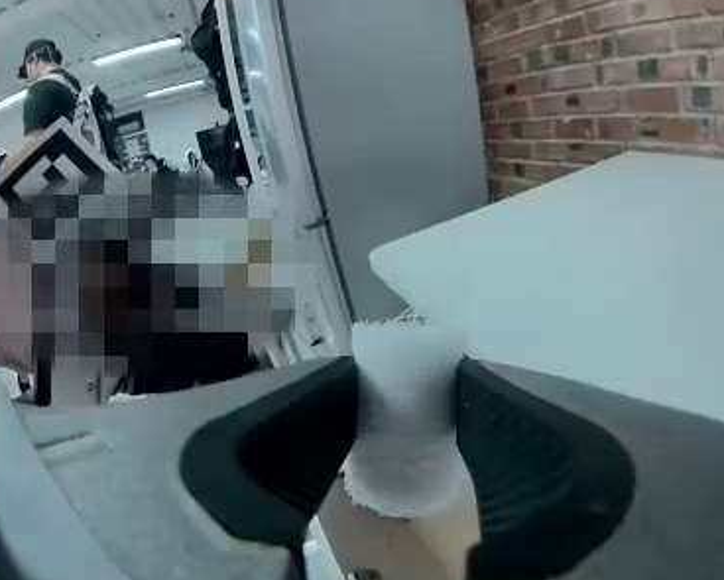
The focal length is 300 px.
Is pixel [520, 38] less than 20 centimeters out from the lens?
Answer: No.
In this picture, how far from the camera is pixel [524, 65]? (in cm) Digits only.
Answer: 52.9
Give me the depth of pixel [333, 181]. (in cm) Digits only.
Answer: 60.0
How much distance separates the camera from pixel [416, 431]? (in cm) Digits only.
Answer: 11.4
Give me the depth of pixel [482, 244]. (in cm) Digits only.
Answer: 25.7
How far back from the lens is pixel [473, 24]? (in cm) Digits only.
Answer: 58.7
